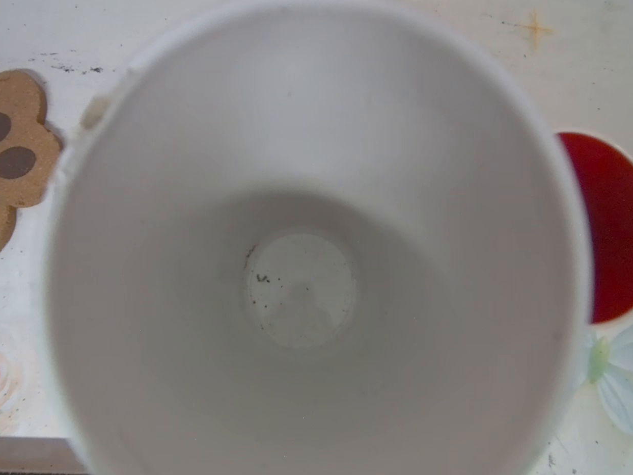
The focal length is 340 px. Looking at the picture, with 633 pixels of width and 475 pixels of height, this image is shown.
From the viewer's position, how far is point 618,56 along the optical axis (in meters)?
0.307

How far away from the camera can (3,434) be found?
178 millimetres

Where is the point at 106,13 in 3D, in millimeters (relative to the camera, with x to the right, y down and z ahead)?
(-149, -147, 244)

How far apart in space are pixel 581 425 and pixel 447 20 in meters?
0.292

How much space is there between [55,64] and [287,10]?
0.259 meters

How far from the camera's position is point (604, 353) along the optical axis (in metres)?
0.250

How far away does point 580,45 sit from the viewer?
303 millimetres

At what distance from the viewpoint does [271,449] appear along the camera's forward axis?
7.1cm

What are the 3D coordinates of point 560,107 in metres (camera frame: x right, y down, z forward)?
(0.188, -0.093, 0.288)

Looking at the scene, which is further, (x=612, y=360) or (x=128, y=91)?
(x=612, y=360)

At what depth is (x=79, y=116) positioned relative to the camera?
0.224 metres

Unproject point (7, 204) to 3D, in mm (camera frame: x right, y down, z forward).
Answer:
(-192, -19, 201)

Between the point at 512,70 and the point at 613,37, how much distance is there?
0.097 meters

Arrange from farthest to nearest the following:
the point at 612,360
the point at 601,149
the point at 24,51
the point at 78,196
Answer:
the point at 612,360 → the point at 24,51 → the point at 601,149 → the point at 78,196

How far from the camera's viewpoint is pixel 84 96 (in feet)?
0.749

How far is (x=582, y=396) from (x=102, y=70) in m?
0.391

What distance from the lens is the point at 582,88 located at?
295 millimetres

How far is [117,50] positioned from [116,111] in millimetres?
240

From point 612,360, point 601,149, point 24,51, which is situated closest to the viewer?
point 601,149

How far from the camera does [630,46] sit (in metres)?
0.311

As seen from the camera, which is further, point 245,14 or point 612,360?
point 612,360

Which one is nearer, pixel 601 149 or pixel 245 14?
pixel 245 14

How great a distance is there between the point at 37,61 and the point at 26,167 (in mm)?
73
